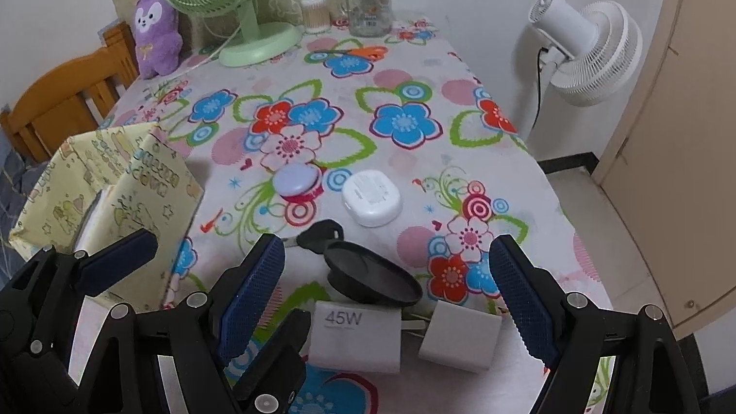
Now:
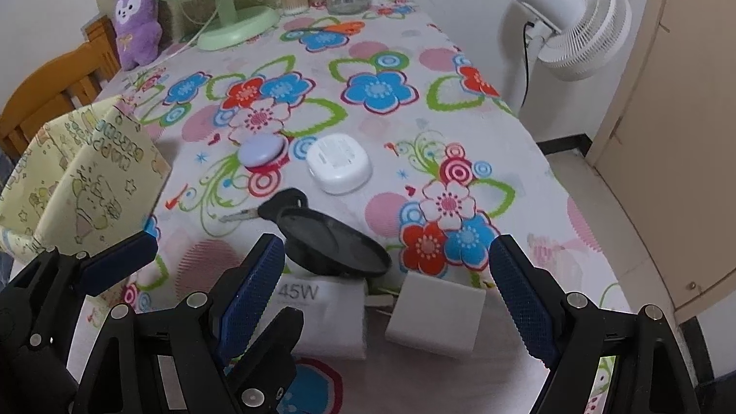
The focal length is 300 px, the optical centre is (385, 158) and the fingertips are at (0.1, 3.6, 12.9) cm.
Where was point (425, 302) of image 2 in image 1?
[451, 326]
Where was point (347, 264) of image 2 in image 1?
[379, 291]
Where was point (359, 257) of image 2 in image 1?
[388, 283]
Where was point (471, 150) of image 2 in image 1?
[490, 188]
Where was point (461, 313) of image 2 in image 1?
[481, 335]
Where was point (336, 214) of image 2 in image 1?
[371, 246]
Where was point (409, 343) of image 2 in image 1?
[438, 360]
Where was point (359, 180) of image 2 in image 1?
[392, 215]
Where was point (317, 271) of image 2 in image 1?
[358, 299]
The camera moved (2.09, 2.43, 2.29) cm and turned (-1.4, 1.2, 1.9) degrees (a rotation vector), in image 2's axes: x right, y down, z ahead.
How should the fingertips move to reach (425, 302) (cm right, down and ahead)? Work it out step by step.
Same point in image 1: (451, 326)
Lens distortion: too large to triangulate
Depth ≈ 14.1 cm
Right of the camera ≈ 2.1 cm
Down from the camera ≈ 7.4 cm
From the fingertips = (right, down, depth) - fingertips = (2.1, 7.4, 14.1) - (0.1, 3.6, 12.9) = (2.0, 3.8, 1.2) cm
Between the fingers? no
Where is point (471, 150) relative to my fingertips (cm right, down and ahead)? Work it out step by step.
Same point in image 1: (490, 188)
Lens distortion: small
With the camera's turn undone = (490, 188) rotated by (1.4, -1.2, -1.9) degrees = (484, 177)
Disparity in y = 177 - 150 = 27 px
Pixels from centre = 177 - 158 = 19 px
Depth = (focal length · move down - pixels from centre · move ahead) / disparity = (300 · 2.43 - 19 · 2.29) / 27 = (729 - 43.51) / 27 = 685.49 / 27 = 25.4 cm
Right of the camera = (x - centre x) · depth / focal length = (471 - 385) · 25.4 / 300 = 7.3 cm
Down from the camera = (y - centre y) · depth / focal length = (150 - 158) · 25.4 / 300 = -0.7 cm
From the fingertips = (right, down, depth) - fingertips = (7.3, -0.7, 25.4) - (0.1, 3.6, 12.9) = (7.2, -4.3, 12.5) cm
Between the fingers? no
